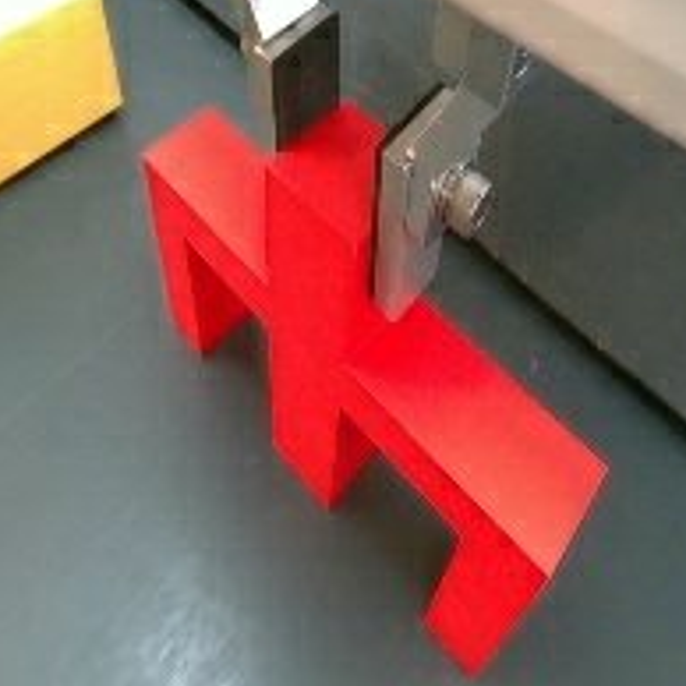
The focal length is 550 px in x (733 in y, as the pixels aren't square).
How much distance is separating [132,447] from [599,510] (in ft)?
0.585

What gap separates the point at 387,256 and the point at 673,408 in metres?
0.159

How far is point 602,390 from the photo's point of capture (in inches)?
9.35

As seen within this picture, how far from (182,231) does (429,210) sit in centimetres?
10.2

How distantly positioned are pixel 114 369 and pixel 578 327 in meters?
0.196

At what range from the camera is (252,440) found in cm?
21.3

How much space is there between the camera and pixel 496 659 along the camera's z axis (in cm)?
18.3

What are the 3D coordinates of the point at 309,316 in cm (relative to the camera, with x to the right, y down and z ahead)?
(-1.0, -0.6, 15.5)

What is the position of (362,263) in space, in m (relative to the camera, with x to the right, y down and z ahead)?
(0.005, -0.014, 0.134)

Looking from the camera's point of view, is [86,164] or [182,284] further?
[86,164]

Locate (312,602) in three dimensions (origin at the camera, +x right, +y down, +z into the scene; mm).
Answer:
(-10, 66, 187)

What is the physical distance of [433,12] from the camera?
270 mm

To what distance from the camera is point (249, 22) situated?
0.128m

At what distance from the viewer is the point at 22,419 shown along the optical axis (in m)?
0.209

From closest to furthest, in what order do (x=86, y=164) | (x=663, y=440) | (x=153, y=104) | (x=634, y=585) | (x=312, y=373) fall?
1. (x=312, y=373)
2. (x=634, y=585)
3. (x=663, y=440)
4. (x=86, y=164)
5. (x=153, y=104)

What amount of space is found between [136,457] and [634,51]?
18.8 centimetres

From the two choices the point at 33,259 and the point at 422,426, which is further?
the point at 33,259

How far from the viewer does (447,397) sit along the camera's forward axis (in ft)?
0.491

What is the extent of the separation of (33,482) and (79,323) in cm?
5.7

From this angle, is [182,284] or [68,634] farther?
[182,284]

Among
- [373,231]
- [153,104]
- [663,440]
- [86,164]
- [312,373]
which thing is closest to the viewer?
[373,231]

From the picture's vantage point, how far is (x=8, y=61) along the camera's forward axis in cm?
24.0

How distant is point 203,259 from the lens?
20.4cm
